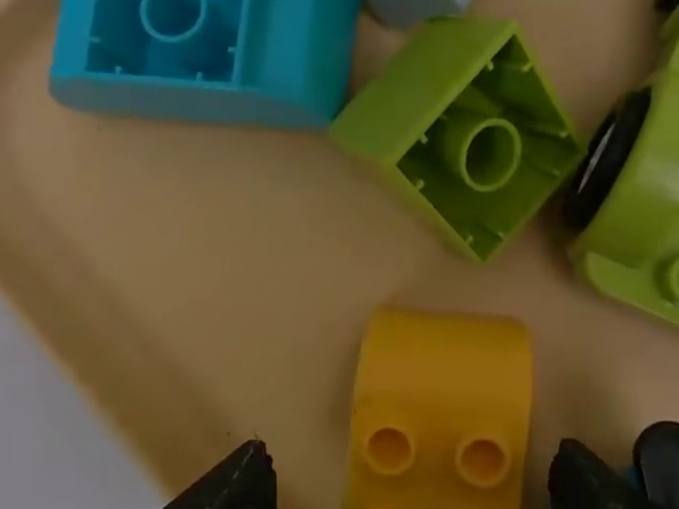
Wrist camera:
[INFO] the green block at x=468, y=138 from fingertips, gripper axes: right by 1 cm, then up by 6 cm, then forward by 2 cm
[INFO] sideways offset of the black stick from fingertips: right by 4 cm
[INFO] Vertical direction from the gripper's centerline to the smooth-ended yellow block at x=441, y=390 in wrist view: up
